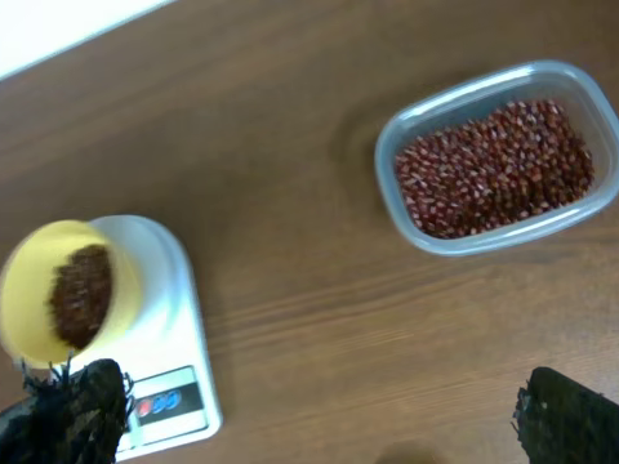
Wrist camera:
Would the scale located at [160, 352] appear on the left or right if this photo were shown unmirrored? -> Left
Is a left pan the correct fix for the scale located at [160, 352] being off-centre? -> Yes
